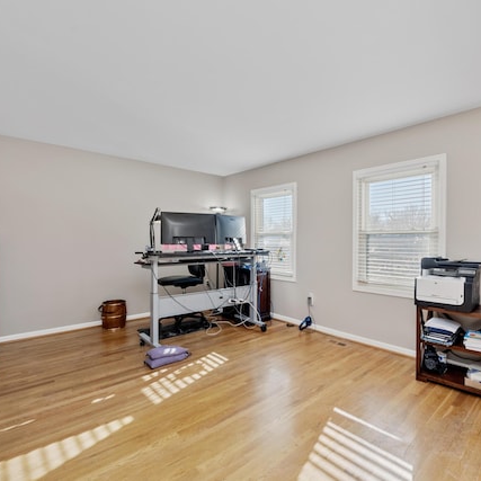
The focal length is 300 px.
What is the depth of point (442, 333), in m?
2.521
